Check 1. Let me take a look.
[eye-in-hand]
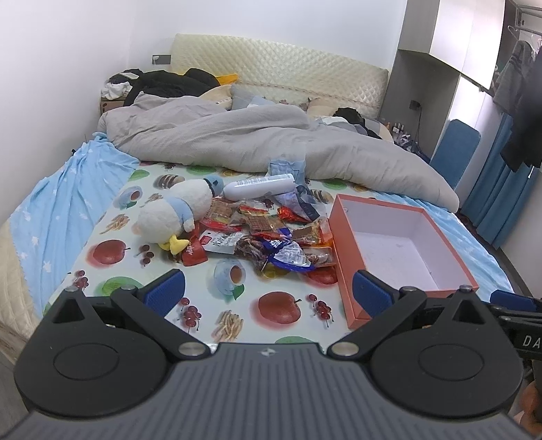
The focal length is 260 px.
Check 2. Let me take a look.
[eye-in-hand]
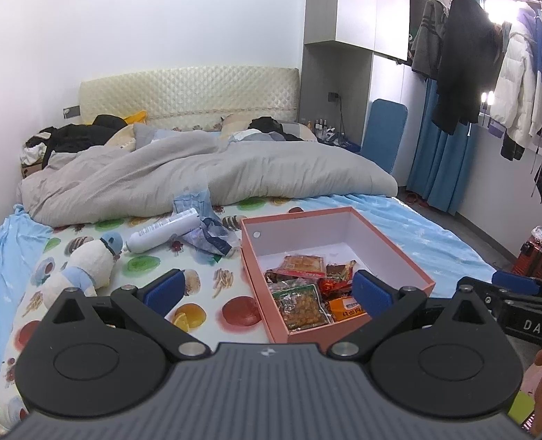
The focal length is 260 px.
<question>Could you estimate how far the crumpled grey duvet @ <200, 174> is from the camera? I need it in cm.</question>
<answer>Its depth is about 83.7 centimetres.</answer>
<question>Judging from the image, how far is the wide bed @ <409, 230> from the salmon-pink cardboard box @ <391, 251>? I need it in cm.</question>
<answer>roughly 32.8 centimetres</answer>
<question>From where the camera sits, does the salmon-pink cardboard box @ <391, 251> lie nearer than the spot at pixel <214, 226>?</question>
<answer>yes</answer>
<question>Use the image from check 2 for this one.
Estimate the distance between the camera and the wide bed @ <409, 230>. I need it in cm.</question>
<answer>79.1 centimetres from the camera.</answer>
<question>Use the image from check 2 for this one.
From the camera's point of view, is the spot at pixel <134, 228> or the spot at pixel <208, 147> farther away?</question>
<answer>That would be the spot at pixel <208, 147>.</answer>
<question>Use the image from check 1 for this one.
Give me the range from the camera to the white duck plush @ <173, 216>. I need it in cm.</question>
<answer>I'd estimate 52.6 centimetres.</answer>
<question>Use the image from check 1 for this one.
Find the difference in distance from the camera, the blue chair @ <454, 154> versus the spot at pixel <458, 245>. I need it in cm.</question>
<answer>Looks like 80.2 centimetres.</answer>
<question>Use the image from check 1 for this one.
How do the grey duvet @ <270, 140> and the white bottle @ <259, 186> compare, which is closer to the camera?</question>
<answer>The white bottle is closer.</answer>
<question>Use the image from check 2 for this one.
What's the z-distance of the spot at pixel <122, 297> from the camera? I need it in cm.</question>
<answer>Maybe 8.2 centimetres.</answer>
